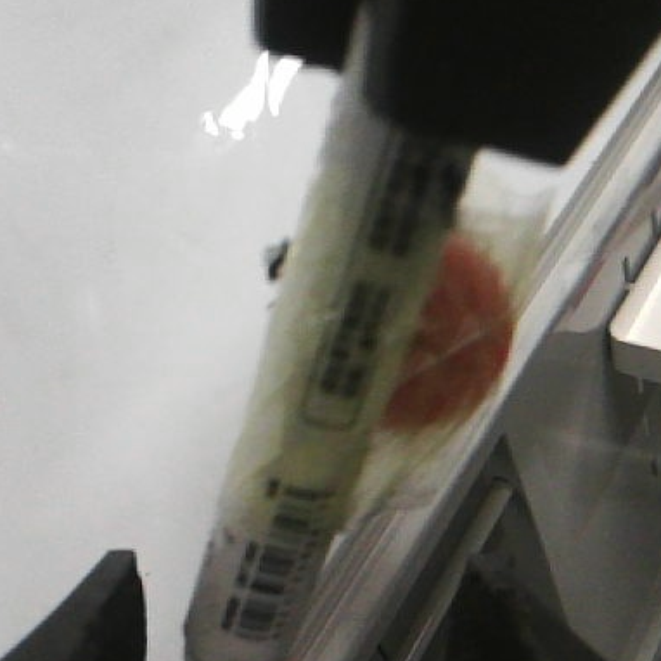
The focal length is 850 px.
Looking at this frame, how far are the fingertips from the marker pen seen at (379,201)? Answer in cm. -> 6.0 cm
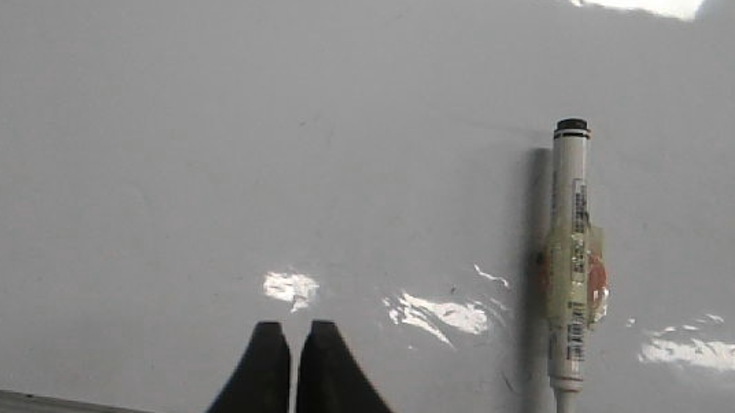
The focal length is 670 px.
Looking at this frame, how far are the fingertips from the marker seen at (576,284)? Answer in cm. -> 20.7 cm
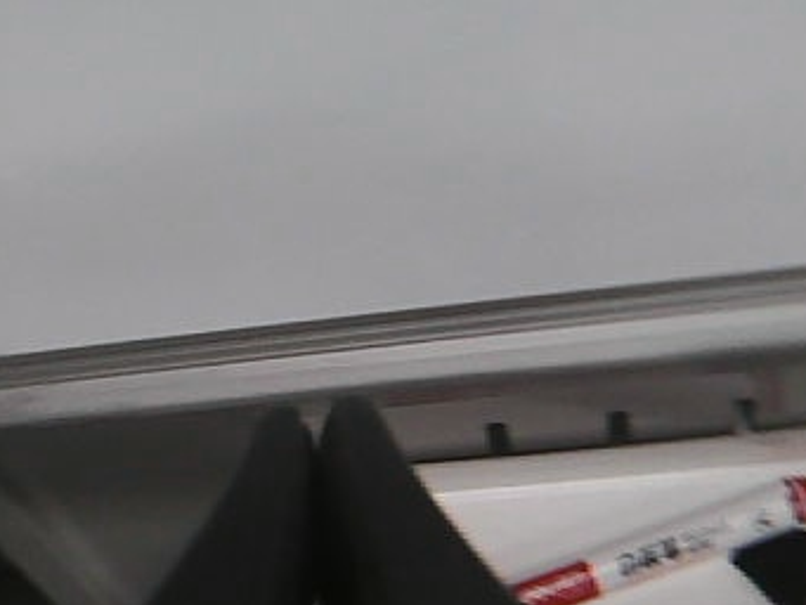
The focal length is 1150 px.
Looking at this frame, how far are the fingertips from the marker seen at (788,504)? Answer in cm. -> 32.5 cm
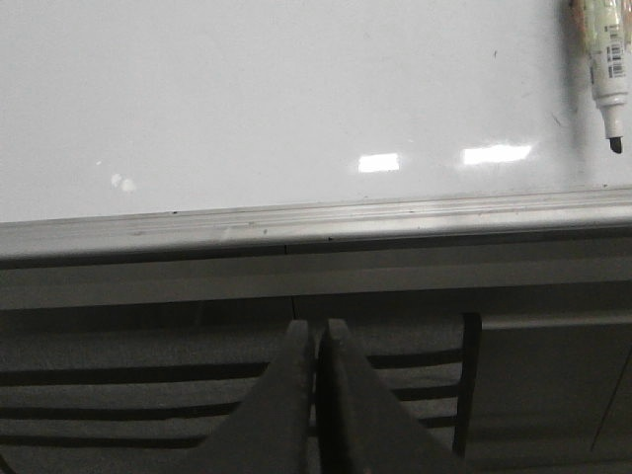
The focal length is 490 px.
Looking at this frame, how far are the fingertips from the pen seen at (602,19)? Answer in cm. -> 21.0 cm
